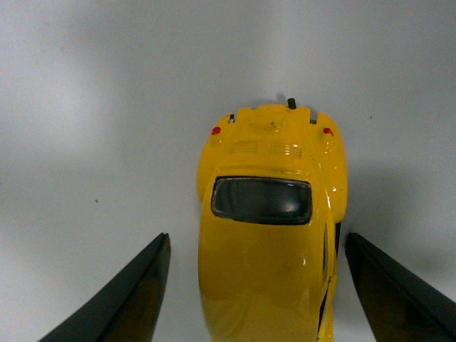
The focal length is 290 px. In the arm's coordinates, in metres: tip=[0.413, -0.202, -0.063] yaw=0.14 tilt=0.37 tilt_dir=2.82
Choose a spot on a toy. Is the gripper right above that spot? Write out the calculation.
Toy: at (269, 242)
Where the gripper would land: (252, 234)
Offset right in the picture ≈ 0.009 m
Offset up in the picture ≈ 0.015 m (measured parallel to the ground, though from here the point appears below the landing spot)
Picture right, in the arm's axes = (cos(yaw), sin(yaw)) = (cos(0.14), sin(0.14)) = (0.990, 0.140)
Picture up, in the arm's axes = (-sin(yaw), cos(yaw)) = (-0.140, 0.990)
Move = offset right · picture right + offset up · picture up = 0.009 · (0.990, 0.140) + 0.015 · (-0.140, 0.990) = (0.007, 0.016) m
Target = tip + move = (0.413, -0.202) + (0.007, 0.016) = (0.420, -0.186) m
Distance to move = √(0.007² + 0.016²) = 0.017 m
Lined up (within 0.02 m)? 0.017 < 0.02, so yes
